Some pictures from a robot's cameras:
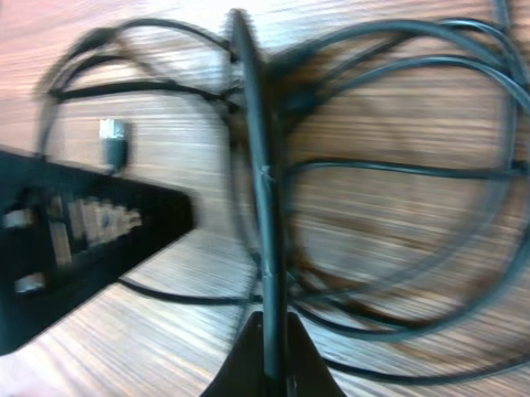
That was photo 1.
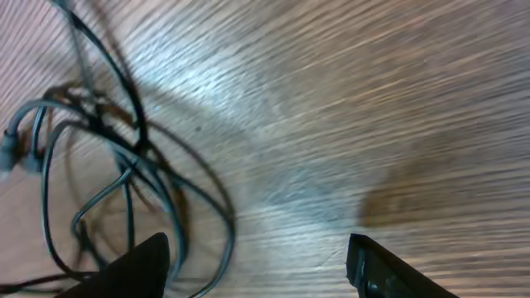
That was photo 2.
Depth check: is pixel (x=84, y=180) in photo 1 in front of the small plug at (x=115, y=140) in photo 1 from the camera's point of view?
Yes.
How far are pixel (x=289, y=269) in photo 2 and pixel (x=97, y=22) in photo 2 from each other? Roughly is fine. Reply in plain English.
About 5 inches.
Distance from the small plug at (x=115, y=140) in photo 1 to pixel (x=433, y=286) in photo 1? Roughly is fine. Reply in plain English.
About 8 inches, straight-line.
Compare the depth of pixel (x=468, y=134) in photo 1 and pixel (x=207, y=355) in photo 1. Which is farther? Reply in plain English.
Pixel (x=207, y=355) in photo 1 is deeper.
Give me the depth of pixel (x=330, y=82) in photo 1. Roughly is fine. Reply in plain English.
Pixel (x=330, y=82) in photo 1 sits about 6 inches away.
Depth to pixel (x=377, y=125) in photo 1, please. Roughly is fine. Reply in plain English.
Roughly 6 inches from the viewpoint.
